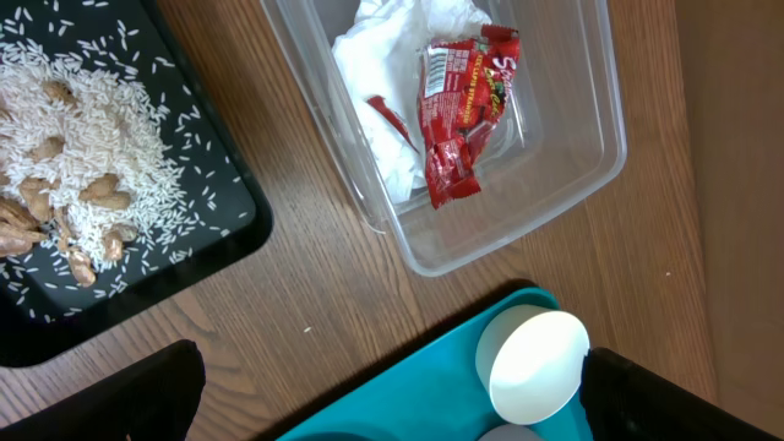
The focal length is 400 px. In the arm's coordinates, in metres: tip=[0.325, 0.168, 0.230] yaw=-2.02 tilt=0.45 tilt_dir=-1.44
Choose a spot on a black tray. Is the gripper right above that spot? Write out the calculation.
Black tray: pixel (75, 312)
Going straight down, the gripper lands at: (279, 203)
Gap right in the picture ≈ -0.142 m
Gap up in the picture ≈ -0.070 m
Picture right, in the arm's axes = (cos(yaw), sin(yaw)) = (cos(-2.02), sin(-2.02)) = (-0.434, -0.901)
Picture up, in the arm's axes = (-sin(yaw), cos(yaw)) = (0.901, -0.434)
Move = gap right * picture right + gap up * picture up = -0.142 * (-0.434, -0.901) + (-0.070) * (0.901, -0.434) = (-0.001, 0.158) m
New position = tip + move = (0.325, 0.168) + (-0.001, 0.158) = (0.324, 0.326) m
Distance to move = sqrt((-0.001)^2 + 0.158^2) = 0.158 m
Lined up (within 0.02 m)? 0.158 >= 0.02, so no
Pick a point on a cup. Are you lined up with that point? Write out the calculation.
Cup: pixel (532, 349)
Going straight down, the gripper lands at: (279, 203)
Gap right in the picture ≈ 0.221 m
Gap up in the picture ≈ -0.147 m
Picture right, in the arm's axes = (cos(yaw), sin(yaw)) = (cos(-2.02), sin(-2.02)) = (-0.434, -0.901)
Picture up, in the arm's axes = (-sin(yaw), cos(yaw)) = (0.901, -0.434)
Move = gap right * picture right + gap up * picture up = 0.221 * (-0.434, -0.901) + (-0.147) * (0.901, -0.434) = (-0.228, -0.135) m
New position = tip + move = (0.325, 0.168) + (-0.228, -0.135) = (0.097, 0.033) m
Distance to move = sqrt((-0.228)^2 + (-0.135)^2) = 0.265 m
Lined up (within 0.02 m)? 0.265 >= 0.02, so no
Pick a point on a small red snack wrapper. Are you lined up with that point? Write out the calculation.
Small red snack wrapper: pixel (469, 67)
Going straight down, the gripper lands at: (279, 203)
Gap right in the picture ≈ 0.121 m
Gap up in the picture ≈ 0.097 m
Picture right, in the arm's axes = (cos(yaw), sin(yaw)) = (cos(-2.02), sin(-2.02)) = (-0.434, -0.901)
Picture up, in the arm's axes = (-sin(yaw), cos(yaw)) = (0.901, -0.434)
Move = gap right * picture right + gap up * picture up = 0.121 * (-0.434, -0.901) + 0.097 * (0.901, -0.434) = (0.035, -0.151) m
New position = tip + move = (0.325, 0.168) + (0.035, -0.151) = (0.360, 0.017) m
Distance to move = sqrt(0.035^2 + (-0.151)^2) = 0.155 m
Lined up (within 0.02 m)? 0.155 >= 0.02, so no
